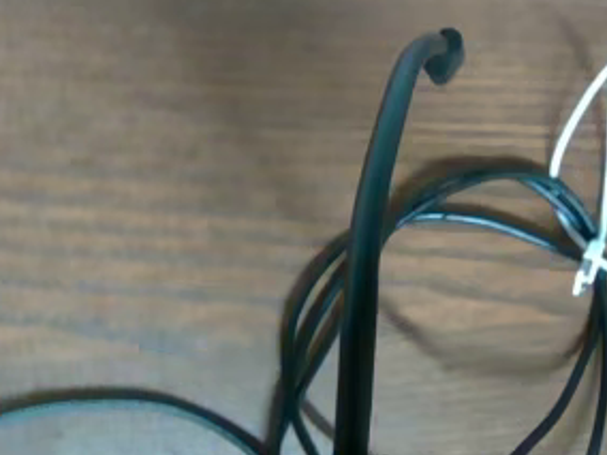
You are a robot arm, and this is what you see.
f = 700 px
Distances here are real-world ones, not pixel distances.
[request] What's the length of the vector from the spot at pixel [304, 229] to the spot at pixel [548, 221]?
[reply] 112 mm
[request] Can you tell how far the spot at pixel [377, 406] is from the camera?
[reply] 289 mm
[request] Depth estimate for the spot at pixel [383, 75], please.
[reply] 308 mm
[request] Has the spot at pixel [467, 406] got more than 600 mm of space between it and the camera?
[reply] No
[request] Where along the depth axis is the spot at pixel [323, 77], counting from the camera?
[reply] 305 mm
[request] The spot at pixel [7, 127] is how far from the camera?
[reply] 285 mm
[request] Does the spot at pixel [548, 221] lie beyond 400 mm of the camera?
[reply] No
